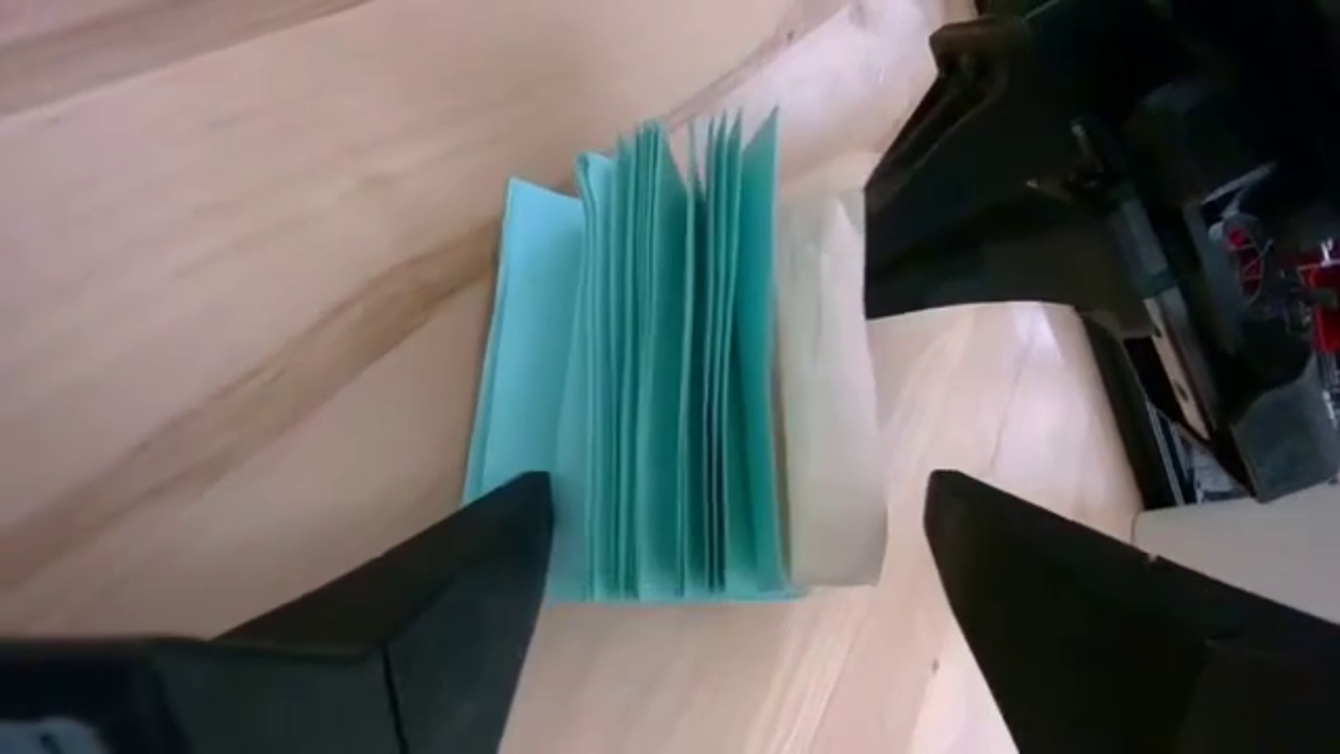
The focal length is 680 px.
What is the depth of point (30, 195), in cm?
7.8
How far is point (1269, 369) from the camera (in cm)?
13.9
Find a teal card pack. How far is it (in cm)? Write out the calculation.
Pixel: (624, 384)
Edges: (484, 368), (773, 358)
Span in the image = sqrt((773 - 484)**2 + (368 - 358)**2) = 289 px
Actual span ~ 5.0 cm
Depth = focal length * actual span / span in the image = 680 * 5.0 / 289 = 11.8 cm
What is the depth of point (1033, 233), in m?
0.141
